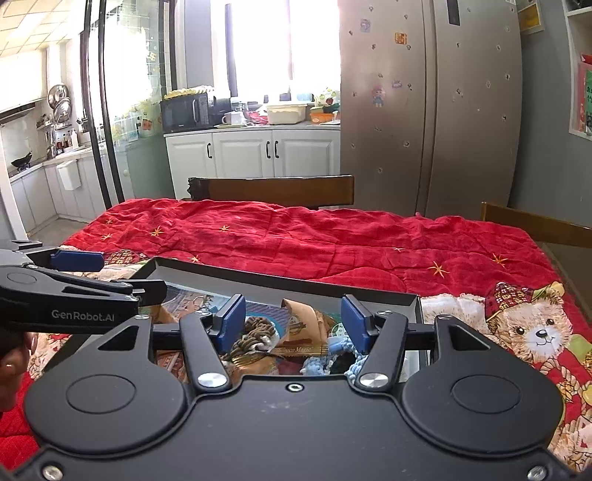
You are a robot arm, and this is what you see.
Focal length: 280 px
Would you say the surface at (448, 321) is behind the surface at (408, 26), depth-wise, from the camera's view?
No.

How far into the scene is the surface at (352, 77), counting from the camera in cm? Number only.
107.3

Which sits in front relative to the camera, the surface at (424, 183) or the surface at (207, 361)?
surface at (207, 361)

